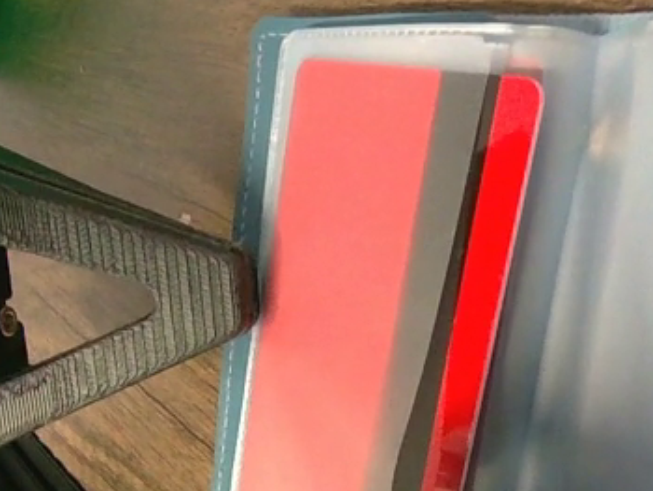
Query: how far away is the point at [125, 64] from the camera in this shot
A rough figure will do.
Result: 21 cm
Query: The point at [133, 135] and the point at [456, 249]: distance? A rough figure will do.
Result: 13 cm
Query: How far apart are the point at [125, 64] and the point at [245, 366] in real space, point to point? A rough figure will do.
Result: 10 cm
